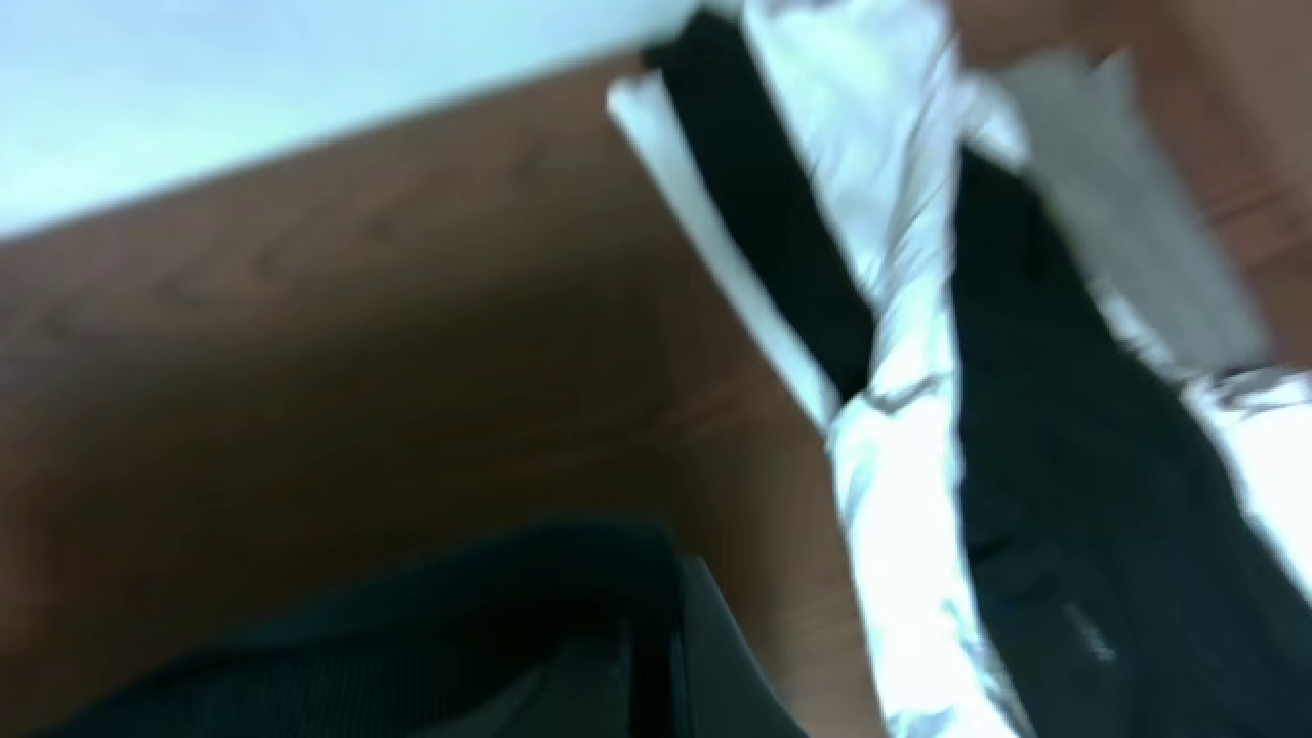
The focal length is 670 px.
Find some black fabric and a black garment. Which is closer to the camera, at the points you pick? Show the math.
Black fabric: at (753, 177), depth ≈ 51.4 cm
Black garment: at (1144, 616), depth ≈ 39.3 cm
Depths: 39.3 < 51.4
Answer: black garment
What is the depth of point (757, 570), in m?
0.460
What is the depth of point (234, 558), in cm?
51.3
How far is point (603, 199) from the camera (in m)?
0.548
